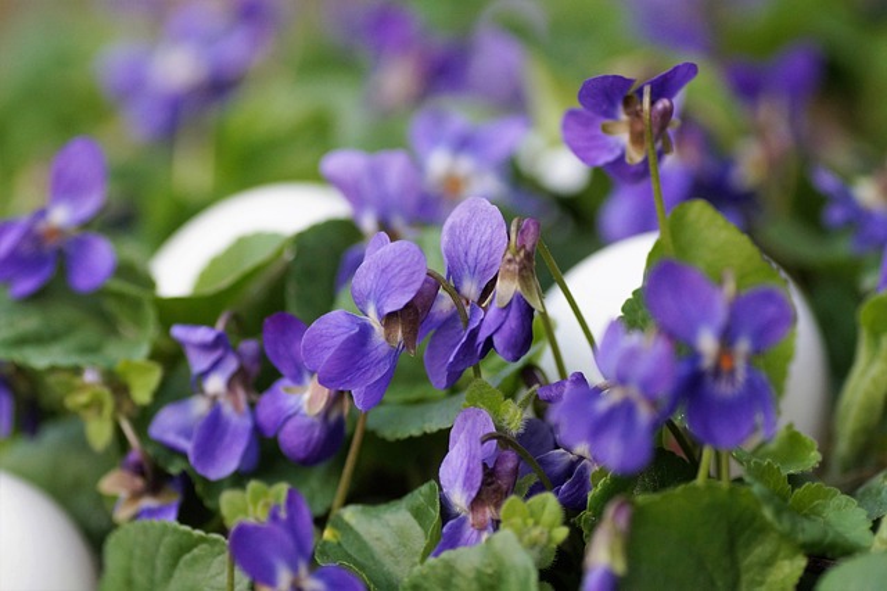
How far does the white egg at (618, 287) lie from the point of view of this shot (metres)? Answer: 0.314 metres
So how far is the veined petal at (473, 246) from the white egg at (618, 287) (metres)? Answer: 0.053 metres
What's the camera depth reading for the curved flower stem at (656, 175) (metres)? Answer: 0.274 metres
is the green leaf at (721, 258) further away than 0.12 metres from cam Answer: yes
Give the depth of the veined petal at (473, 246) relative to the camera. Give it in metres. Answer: 0.269 metres
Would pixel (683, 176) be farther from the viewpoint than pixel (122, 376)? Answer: yes
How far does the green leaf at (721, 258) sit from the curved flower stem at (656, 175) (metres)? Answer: 0.017 metres
